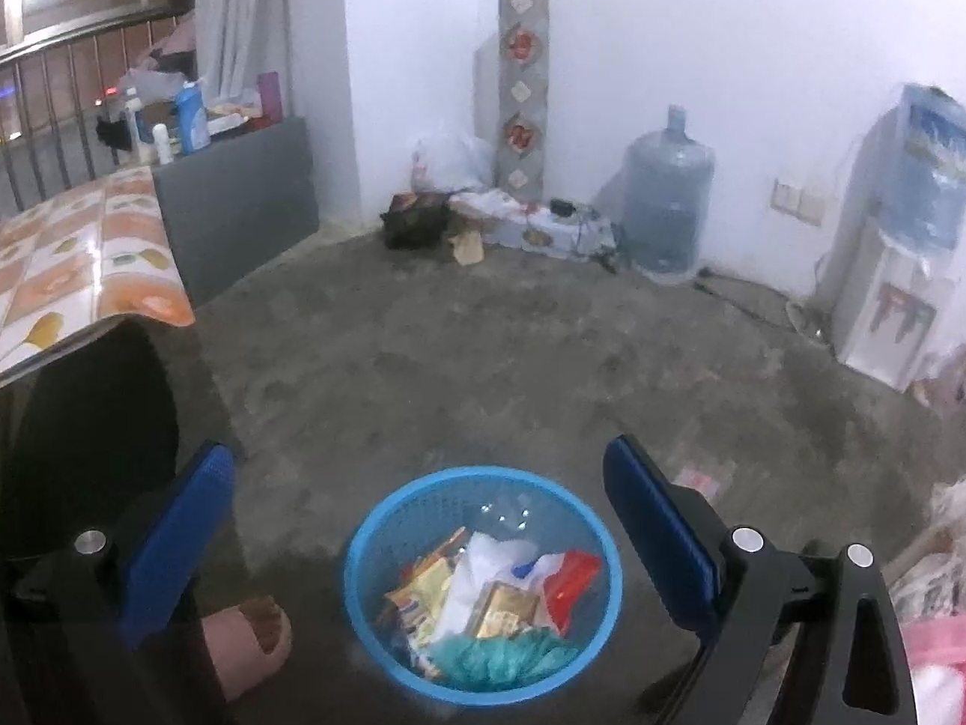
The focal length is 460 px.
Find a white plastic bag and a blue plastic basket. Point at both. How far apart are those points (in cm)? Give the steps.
White plastic bag: pixel (446, 162), depth ≈ 138.8 cm
Blue plastic basket: pixel (413, 520), depth ≈ 41.7 cm
Offset in the image plane ≈ 68.8 cm
Depth offset = 138.8 - 41.7 = 97.1 cm
Straight-line distance = √(offset in the image plane² + depth offset²) = √(68.8² + 97.1²) = 119.0 cm
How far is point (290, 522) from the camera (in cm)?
58.2
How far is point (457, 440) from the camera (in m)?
0.701
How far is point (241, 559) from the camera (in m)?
0.528
